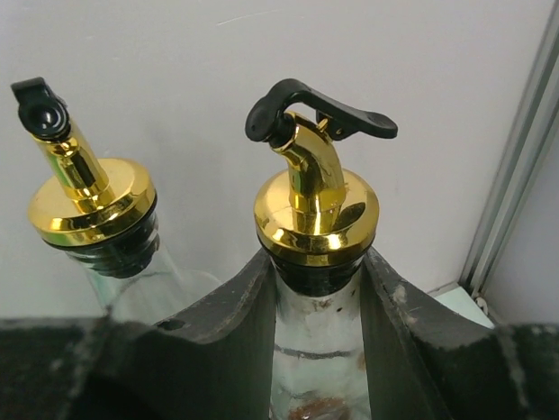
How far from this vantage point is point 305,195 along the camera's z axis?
0.345 feet

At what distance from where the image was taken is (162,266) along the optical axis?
0.500 feet

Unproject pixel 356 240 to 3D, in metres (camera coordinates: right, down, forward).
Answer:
(0.022, 0.008, 0.106)

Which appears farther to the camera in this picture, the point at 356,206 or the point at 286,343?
the point at 286,343

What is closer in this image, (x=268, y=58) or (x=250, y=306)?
(x=250, y=306)

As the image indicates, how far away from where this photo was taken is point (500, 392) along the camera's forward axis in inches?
1.47

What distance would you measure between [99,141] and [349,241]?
0.21m

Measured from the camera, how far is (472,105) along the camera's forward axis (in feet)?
1.16

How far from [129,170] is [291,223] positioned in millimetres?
55

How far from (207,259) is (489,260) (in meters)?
0.39

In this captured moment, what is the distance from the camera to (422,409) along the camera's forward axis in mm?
60

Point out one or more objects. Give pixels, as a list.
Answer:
- glass bottle (319, 352)

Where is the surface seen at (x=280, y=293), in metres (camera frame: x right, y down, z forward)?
(0.001, 0.028, 0.129)

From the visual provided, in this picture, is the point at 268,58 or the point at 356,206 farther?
the point at 268,58

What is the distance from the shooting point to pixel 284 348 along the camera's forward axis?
141 millimetres

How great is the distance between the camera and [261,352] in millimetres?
94

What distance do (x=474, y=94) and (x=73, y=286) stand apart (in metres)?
0.39

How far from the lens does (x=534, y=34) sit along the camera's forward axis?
1.064 ft
